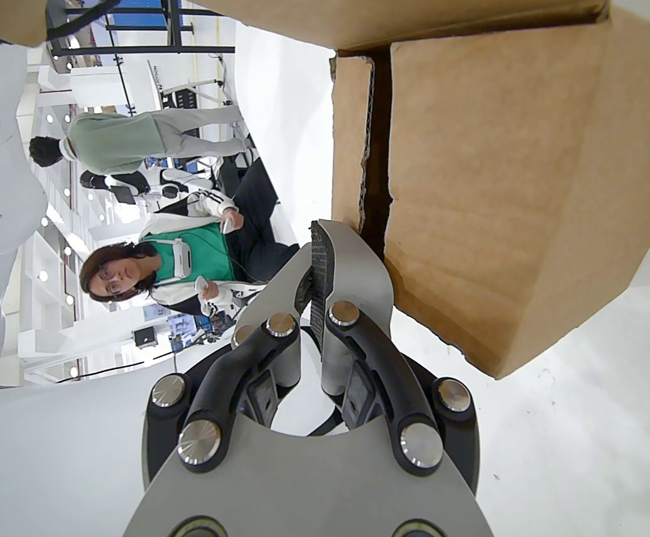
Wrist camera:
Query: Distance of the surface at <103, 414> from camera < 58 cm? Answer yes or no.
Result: yes
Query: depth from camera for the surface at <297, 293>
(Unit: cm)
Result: 10.0 cm or so.
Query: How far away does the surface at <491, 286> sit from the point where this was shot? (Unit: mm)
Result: Around 72 mm.
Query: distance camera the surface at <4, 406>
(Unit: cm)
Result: The surface at <4, 406> sits about 34.5 cm away.
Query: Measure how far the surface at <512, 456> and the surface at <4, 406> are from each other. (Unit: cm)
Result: They're about 52.3 cm apart.
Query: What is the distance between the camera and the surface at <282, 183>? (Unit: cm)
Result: Close to 44.1 cm.
